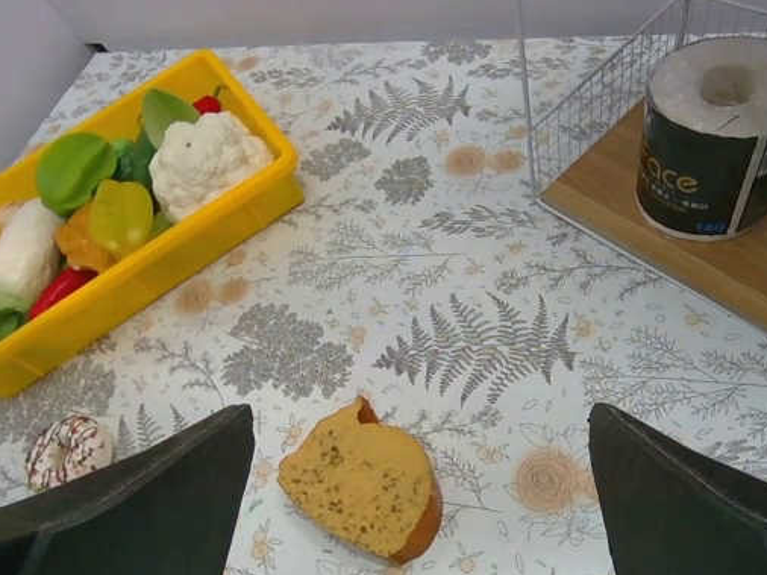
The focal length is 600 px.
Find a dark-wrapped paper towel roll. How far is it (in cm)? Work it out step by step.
Location: (729, 100)
Edge pixels: (712, 238), (737, 36)
Size in the image = sqrt((737 - 712)^2 + (238 - 36)^2) = 204 px
Real size ≈ 13.5 cm
Distance from the camera = focal length * real size / size in the image = 600 * 13.5 / 204 = 39.7 cm
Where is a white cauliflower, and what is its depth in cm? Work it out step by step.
Location: (206, 155)
Edge pixels: (154, 187), (245, 127)
Size in the image = sqrt((245 - 154)^2 + (187 - 127)^2) = 109 px
Real size ≈ 10.1 cm
Distance from the camera = focal length * real size / size in the image = 600 * 10.1 / 109 = 55.6 cm
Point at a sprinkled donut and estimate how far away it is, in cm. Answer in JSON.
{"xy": [76, 446], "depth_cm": 46.9}
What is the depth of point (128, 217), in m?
0.52
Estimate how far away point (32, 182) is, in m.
0.64
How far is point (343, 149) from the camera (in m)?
0.61
